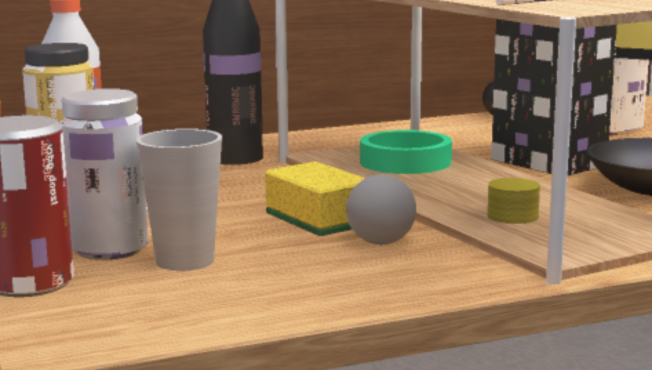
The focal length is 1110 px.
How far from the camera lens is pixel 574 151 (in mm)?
1111

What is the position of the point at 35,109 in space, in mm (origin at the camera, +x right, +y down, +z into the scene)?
(-276, -71, 1048)

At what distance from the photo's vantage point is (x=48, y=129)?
0.78 m

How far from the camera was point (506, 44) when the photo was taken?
44.77 inches

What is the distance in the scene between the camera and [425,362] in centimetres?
237.9

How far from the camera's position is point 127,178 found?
0.86 m

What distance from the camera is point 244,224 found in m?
0.97

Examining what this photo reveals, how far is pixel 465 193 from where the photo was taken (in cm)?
102.6

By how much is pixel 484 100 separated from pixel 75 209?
660mm

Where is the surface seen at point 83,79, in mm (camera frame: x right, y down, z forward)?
(-230, -100, 1051)

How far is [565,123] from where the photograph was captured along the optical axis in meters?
0.79

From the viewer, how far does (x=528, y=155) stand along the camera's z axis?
44.84 inches

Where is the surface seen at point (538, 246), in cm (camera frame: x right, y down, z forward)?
(16.5, 4.8, 87.7)
